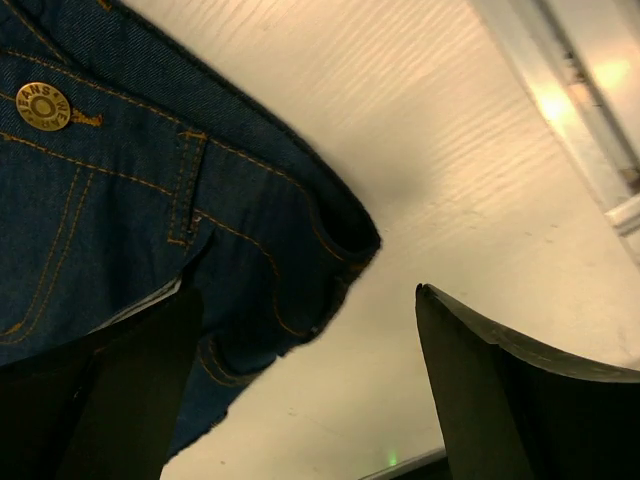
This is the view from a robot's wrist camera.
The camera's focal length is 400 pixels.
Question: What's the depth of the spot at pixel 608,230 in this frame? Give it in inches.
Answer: The depth is 7.4 inches.

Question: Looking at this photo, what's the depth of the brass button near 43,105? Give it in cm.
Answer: I'd say 17.0 centimeters.

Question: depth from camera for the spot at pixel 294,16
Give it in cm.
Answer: Estimated at 16.0 centimeters.

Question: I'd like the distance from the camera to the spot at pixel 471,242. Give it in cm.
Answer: The depth is 19.9 centimeters.

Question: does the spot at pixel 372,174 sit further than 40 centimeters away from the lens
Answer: No.

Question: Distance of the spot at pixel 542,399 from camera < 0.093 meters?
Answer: Yes.

